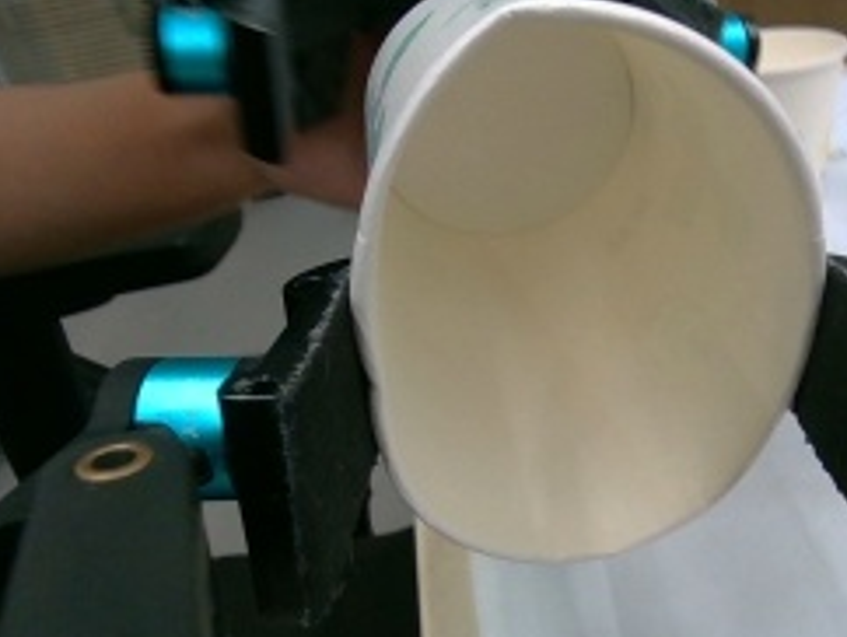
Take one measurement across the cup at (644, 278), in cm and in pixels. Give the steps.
Physical size ≈ 6.0 cm
Opposite edges: (354, 253), (817, 294)
Apparent size = √((817 - 354)² + (294 - 253)²) = 465 px
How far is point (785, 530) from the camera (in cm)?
22.1
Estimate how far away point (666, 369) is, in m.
0.131
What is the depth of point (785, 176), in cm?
9.6
